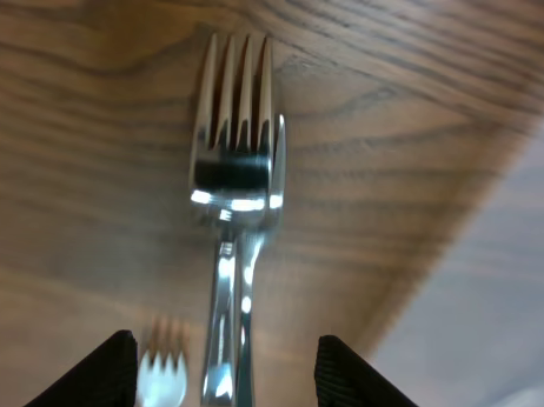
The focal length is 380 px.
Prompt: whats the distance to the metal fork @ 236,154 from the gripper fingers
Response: 0.059 m

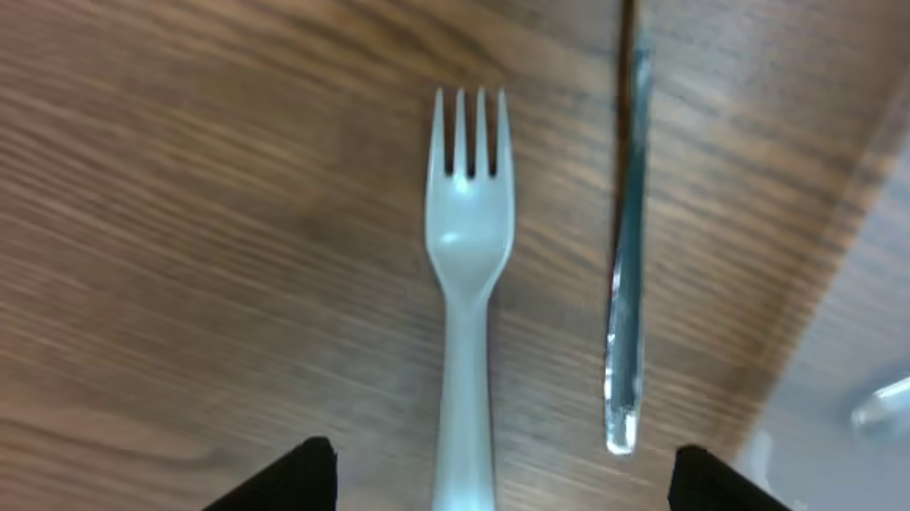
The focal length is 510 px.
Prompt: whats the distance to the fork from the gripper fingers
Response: 0.079 m

